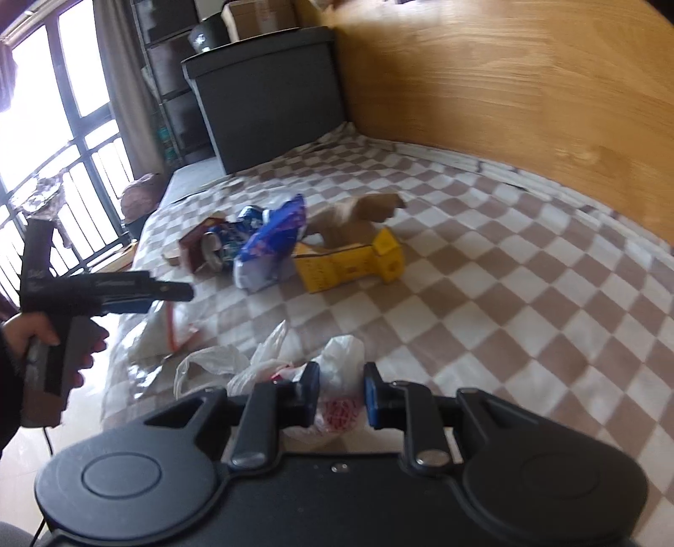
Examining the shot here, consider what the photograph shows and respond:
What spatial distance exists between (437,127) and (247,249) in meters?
0.406

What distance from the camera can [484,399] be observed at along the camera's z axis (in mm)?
82

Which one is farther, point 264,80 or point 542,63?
point 264,80

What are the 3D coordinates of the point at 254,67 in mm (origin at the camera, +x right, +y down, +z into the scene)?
(-215, -542, 589)

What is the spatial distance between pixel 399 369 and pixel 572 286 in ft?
0.614

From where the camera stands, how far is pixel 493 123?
0.373 meters

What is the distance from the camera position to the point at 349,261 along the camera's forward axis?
11.35 inches

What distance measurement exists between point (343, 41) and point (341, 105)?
0.611 feet

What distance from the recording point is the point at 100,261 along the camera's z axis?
1.892 m

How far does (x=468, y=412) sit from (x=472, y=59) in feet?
1.557

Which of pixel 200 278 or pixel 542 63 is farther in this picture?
pixel 200 278

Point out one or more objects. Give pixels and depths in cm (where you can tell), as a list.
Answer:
- white plastic bag [338, 362]: 12.6 cm
- dark grey storage box [269, 91]: 64.2 cm
- clear bag [165, 328]

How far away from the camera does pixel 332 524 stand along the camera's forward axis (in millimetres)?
40

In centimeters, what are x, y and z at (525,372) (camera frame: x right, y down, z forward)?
(13.4, 5.9, 19.8)

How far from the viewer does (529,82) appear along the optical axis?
10.85 inches

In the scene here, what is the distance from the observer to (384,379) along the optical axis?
227 mm

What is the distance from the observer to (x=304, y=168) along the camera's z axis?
26.93 inches

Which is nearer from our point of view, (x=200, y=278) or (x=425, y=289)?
(x=425, y=289)
